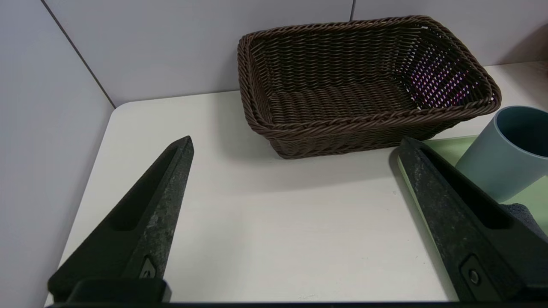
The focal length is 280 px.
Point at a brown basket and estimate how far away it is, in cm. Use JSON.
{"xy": [352, 84], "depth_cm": 46.2}
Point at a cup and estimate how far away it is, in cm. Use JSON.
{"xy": [503, 163], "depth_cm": 27.4}
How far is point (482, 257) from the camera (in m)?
0.071
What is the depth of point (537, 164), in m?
0.256
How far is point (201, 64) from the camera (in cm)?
43.8
